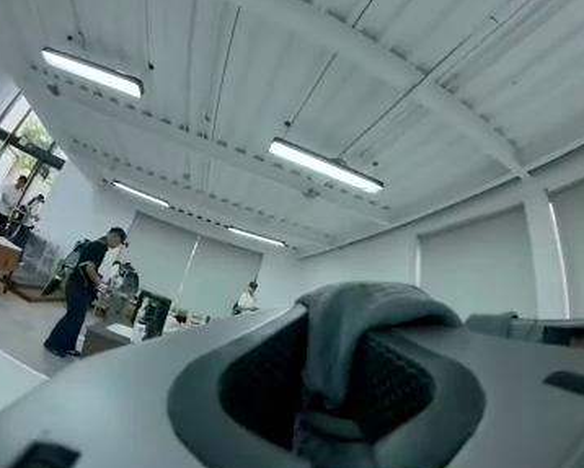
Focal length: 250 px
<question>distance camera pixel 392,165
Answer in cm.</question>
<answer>247.8</answer>
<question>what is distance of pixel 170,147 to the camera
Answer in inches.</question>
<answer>125.9</answer>
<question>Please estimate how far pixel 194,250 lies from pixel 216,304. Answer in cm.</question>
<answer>120.4</answer>
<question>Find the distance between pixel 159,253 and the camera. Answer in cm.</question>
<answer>496.6</answer>
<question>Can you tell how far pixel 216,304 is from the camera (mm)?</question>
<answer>5230</answer>
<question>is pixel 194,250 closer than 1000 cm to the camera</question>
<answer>yes</answer>
